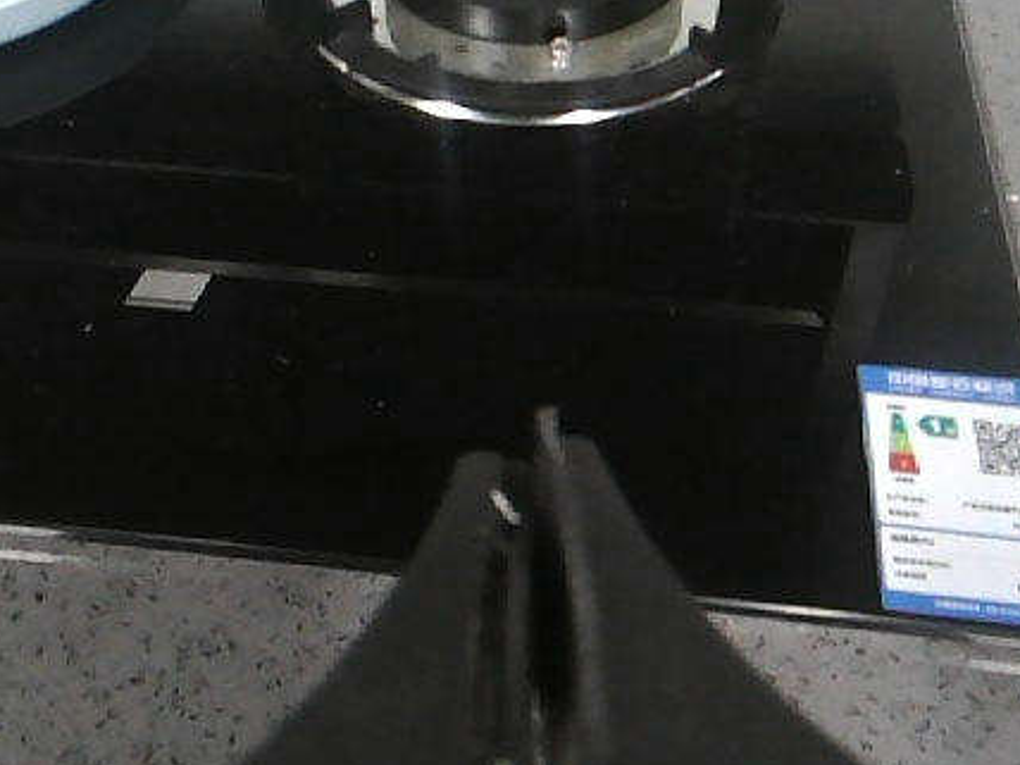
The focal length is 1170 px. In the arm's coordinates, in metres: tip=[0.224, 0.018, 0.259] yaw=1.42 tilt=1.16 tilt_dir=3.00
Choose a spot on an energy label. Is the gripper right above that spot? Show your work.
Energy label: at (973, 496)
Where the gripper would land: below the image
Error right in the image ~ 0.098 m
Error up in the image ~ 0.088 m
Image right, in the arm's axes = (cos(yaw), sin(yaw)) = (cos(1.42), sin(1.42)) = (0.150, 0.989)
Image up, in the arm's axes = (-sin(yaw), cos(yaw)) = (-0.989, 0.150)
Move = error right * image right + error up * image up = 0.098 * (0.150, 0.989) + 0.088 * (-0.989, 0.150) = (-0.072, 0.110) m
Goal = tip + move = (0.224, 0.018) + (-0.072, 0.110) = (0.152, 0.128) m
Distance to move = sqrt((-0.072)**2 + 0.110**2) = 0.131 m
Lined up (within 0.02 m)? 0.131 >= 0.02, so no
